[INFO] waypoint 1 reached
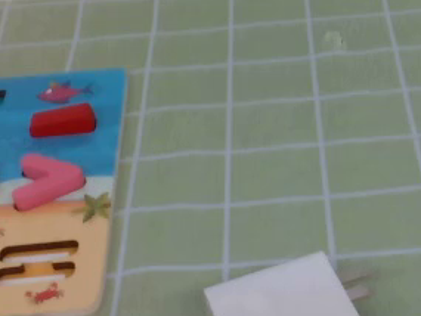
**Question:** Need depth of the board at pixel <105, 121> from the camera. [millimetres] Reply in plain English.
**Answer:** 483 millimetres.

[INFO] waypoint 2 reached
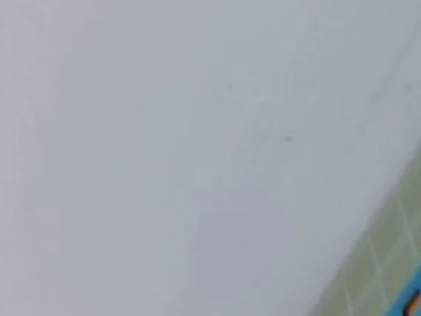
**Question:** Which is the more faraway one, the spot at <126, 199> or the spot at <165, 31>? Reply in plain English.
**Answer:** The spot at <126, 199> is more distant.

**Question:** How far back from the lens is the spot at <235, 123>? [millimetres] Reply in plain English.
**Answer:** 658 millimetres or so.

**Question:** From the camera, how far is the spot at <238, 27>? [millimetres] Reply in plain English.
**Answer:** 607 millimetres from the camera.

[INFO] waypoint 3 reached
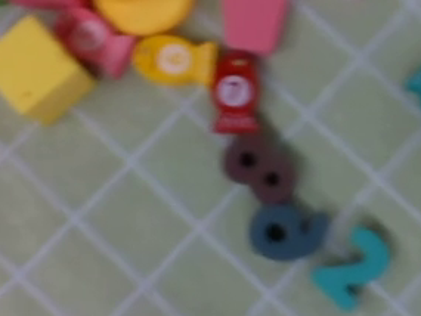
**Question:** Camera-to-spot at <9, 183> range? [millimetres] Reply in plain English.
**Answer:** The spot at <9, 183> sits about 465 millimetres away.

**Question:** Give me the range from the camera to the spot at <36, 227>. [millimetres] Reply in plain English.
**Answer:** Depth: 461 millimetres.

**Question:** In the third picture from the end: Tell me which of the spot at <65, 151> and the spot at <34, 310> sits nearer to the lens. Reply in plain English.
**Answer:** Pretty sure it's the spot at <34, 310>.

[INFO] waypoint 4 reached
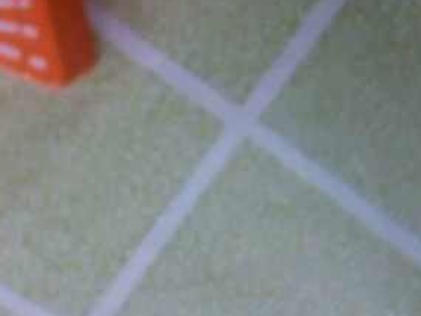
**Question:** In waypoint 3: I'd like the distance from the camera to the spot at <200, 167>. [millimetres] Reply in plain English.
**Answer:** Depth: 458 millimetres.

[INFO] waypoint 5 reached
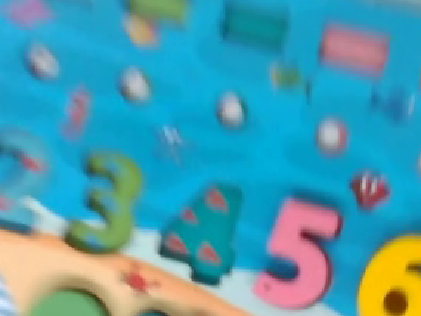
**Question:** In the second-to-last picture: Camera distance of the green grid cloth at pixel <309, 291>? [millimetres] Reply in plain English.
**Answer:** The camera is 123 millimetres from the green grid cloth at pixel <309, 291>.

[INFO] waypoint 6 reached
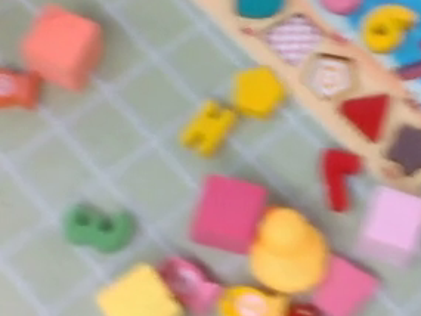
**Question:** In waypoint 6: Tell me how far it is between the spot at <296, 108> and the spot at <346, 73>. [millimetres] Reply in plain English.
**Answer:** 44 millimetres or so.

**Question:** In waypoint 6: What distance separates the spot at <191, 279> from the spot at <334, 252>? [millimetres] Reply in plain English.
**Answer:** My estimate is 93 millimetres.

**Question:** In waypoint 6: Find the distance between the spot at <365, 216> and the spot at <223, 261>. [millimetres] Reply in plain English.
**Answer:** Straight line: 96 millimetres.

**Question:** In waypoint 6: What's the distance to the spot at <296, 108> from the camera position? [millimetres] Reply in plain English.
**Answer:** It's roughly 591 millimetres from the lens.

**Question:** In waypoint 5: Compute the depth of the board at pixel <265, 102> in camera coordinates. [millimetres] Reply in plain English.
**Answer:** The depth is 350 millimetres.

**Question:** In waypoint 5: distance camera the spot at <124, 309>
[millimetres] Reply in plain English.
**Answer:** About 357 millimetres.

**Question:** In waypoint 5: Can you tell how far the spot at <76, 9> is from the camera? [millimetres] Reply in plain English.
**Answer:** It's 368 millimetres away.

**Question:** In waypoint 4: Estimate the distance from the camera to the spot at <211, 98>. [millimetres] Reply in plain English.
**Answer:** Roughly 117 millimetres from the viewpoint.

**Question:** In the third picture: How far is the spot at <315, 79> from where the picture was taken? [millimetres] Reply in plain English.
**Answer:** Looks like 460 millimetres.

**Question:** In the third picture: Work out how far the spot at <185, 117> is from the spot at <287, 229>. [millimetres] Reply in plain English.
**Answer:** 79 millimetres or so.

